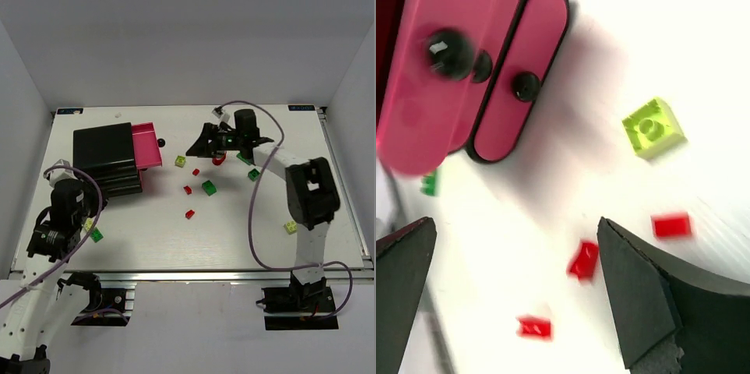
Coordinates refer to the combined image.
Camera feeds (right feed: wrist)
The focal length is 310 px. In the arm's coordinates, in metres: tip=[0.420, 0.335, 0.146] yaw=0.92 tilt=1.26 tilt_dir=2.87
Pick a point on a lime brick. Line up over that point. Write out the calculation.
Lime brick: at (653, 128)
Spot straight below the gripper: (647, 236)
Error right in the picture ≈ 0.023 m
Error up in the picture ≈ 0.073 m
Picture right, in the arm's axes = (cos(yaw), sin(yaw)) = (cos(0.92), sin(0.92)) = (0.606, 0.796)
Picture up, in the arm's axes = (-sin(yaw), cos(yaw)) = (-0.796, 0.606)
Move = error right × picture right + error up × picture up = 0.023 × (0.606, 0.796) + 0.073 × (-0.796, 0.606) = (-0.044, 0.063) m
Goal = tip + move = (0.420, 0.335) + (-0.044, 0.063) = (0.376, 0.398) m
Length of the move = √((-0.044)² + 0.063²) = 0.077 m
Lined up before the move (within 0.02 m)? 0.077 ≥ 0.02, so no
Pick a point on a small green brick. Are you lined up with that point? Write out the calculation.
Small green brick: at (429, 183)
Spot straight below the gripper: (647, 236)
Error right in the picture ≈ -0.390 m
Error up in the picture ≈ 0.105 m
Picture right, in the arm's axes = (cos(yaw), sin(yaw)) = (cos(0.92), sin(0.92)) = (0.606, 0.796)
Picture up, in the arm's axes = (-sin(yaw), cos(yaw)) = (-0.796, 0.606)
Move = error right × picture right + error up × picture up = -0.390 × (0.606, 0.796) + 0.105 × (-0.796, 0.606) = (-0.320, -0.247) m
Goal = tip + move = (0.420, 0.335) + (-0.320, -0.247) = (0.100, 0.088) m
Length of the move = √((-0.320)² + (-0.247)²) = 0.404 m
Lined up (within 0.02 m)? 0.404 ≥ 0.02, so no
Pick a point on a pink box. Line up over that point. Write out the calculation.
Pink box: at (419, 101)
Spot straight below the gripper: (647, 236)
Error right in the picture ≈ -0.066 m
Error up in the picture ≈ 0.082 m
Picture right, in the arm's axes = (cos(yaw), sin(yaw)) = (cos(0.92), sin(0.92)) = (0.606, 0.796)
Picture up, in the arm's axes = (-sin(yaw), cos(yaw)) = (-0.796, 0.606)
Move = error right × picture right + error up × picture up = -0.066 × (0.606, 0.796) + 0.082 × (-0.796, 0.606) = (-0.105, -0.003) m
Goal = tip + move = (0.420, 0.335) + (-0.105, -0.003) = (0.315, 0.332) m
Length of the move = √((-0.105)² + (-0.003)²) = 0.105 m
Lined up before the move (within 0.02 m)? 0.105 ≥ 0.02, so no
